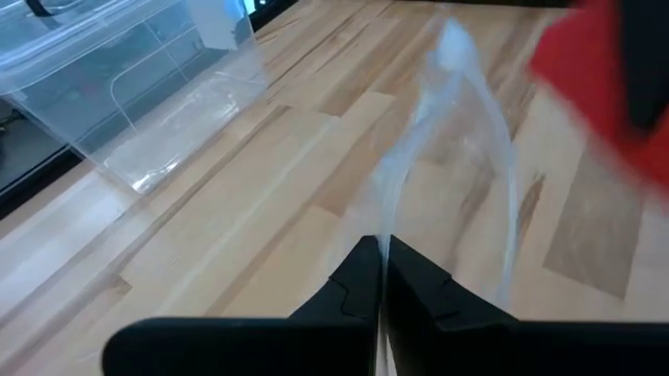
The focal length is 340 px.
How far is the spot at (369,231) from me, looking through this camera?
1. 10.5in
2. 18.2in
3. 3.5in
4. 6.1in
1. 10.5in
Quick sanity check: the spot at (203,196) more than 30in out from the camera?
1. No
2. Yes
1. No
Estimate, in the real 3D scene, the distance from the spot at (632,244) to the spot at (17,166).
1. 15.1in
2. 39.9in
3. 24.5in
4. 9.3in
3. 24.5in
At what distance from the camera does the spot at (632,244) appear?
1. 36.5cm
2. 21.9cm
2. 21.9cm
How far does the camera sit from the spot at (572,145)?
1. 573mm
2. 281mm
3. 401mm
2. 281mm
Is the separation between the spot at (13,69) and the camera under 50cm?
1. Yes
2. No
1. Yes
